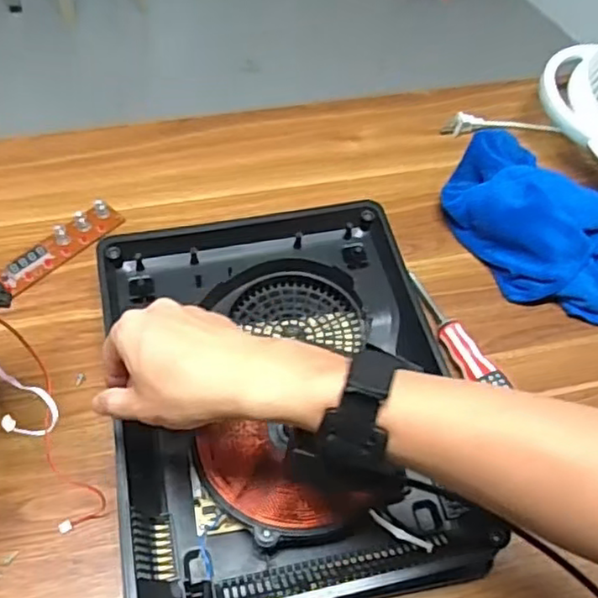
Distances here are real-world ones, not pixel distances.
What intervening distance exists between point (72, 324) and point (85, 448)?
0.126 meters

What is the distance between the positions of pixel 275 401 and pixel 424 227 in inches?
16.26

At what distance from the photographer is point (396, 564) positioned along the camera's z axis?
0.485 metres

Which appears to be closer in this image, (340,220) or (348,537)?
(348,537)

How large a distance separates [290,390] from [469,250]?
412mm

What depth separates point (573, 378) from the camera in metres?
0.586

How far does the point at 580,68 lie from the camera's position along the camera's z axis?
30.83 inches

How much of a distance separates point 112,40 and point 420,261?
80.29 inches

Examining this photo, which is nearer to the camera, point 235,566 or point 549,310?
point 235,566

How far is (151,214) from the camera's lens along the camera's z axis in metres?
0.678

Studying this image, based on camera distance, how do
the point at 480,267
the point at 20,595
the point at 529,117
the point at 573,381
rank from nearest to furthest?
the point at 20,595, the point at 573,381, the point at 480,267, the point at 529,117

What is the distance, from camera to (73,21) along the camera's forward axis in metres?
2.163

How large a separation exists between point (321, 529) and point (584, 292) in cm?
35.7

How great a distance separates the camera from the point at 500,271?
25.82 inches

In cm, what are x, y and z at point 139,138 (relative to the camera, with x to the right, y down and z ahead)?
(-18.8, -18.8, 75.2)

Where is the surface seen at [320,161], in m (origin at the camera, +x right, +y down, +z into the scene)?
(0.024, -0.156, 0.739)

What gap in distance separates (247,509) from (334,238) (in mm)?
300

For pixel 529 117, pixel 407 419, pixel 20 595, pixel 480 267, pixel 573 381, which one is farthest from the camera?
pixel 529 117

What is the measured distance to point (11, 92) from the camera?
2.329 m

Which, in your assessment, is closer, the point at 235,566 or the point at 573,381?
the point at 235,566

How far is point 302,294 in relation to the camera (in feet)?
2.017

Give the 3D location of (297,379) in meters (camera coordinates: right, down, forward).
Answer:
(-0.001, 0.041, 0.329)

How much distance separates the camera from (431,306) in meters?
0.619
